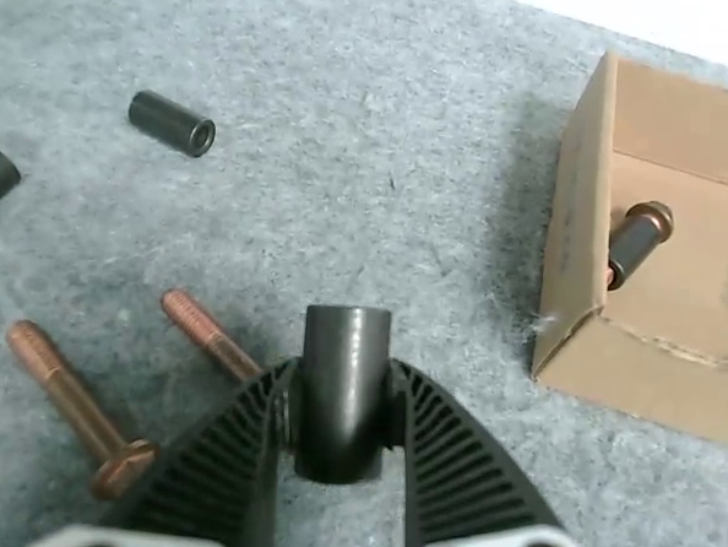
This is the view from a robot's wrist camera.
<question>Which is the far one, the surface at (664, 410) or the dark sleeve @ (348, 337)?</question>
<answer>surface at (664, 410)</answer>
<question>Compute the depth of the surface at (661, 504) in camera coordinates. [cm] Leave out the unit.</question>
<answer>18.2</answer>
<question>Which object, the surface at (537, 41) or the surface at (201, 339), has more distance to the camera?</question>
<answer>surface at (537, 41)</answer>
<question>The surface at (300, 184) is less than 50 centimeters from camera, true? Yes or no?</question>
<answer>yes</answer>
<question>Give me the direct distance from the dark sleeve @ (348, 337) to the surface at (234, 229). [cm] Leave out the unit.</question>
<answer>11.9</answer>
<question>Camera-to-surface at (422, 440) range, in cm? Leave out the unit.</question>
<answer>9.8</answer>
